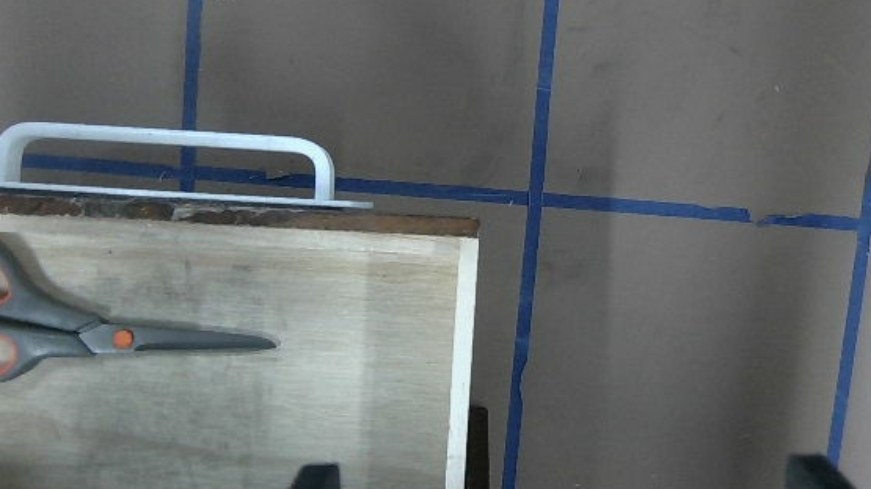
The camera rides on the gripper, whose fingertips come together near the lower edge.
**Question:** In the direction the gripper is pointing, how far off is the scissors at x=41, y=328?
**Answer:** about 231 mm

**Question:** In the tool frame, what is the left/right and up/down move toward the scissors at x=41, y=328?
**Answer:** left by 263 mm and down by 29 mm

